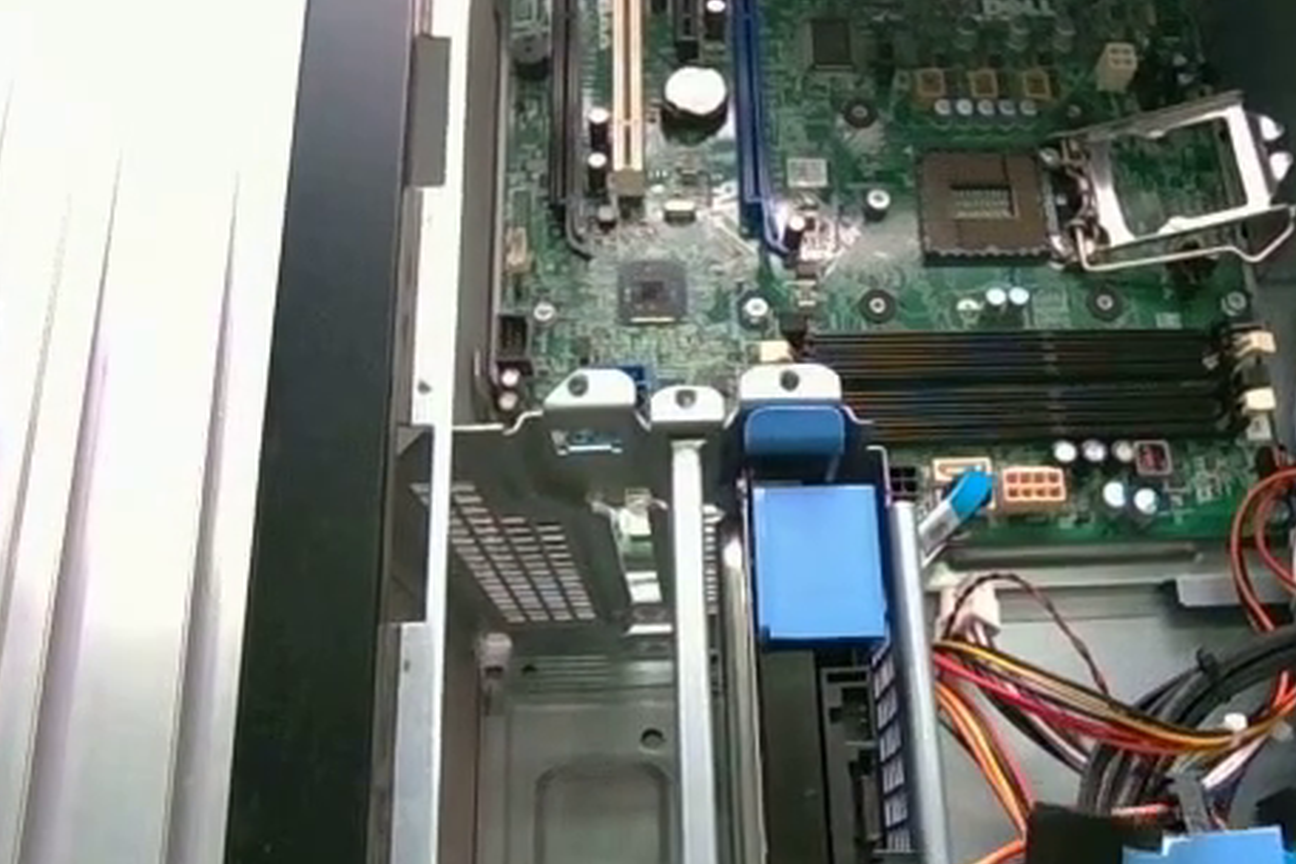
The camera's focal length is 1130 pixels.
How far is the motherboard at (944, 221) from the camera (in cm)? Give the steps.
Real size: about 22.6 cm
Endpoints: (504, 221), (1206, 221)
Size in pixels = 1206 - 504 = 702 px
Distance = focal length * real size / size in pixels = 1130 * 22.6 / 702 = 36.4 cm
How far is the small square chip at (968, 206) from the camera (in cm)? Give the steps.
Real size: about 4.2 cm
Endpoints: (919, 206), (1044, 206)
Size in pixels = 1044 - 919 = 125 px
Distance = focal length * real size / size in pixels = 1130 * 4.2 / 125 = 38.0 cm
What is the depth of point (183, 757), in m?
0.321
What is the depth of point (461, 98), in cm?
19.9
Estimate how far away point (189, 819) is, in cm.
31.6
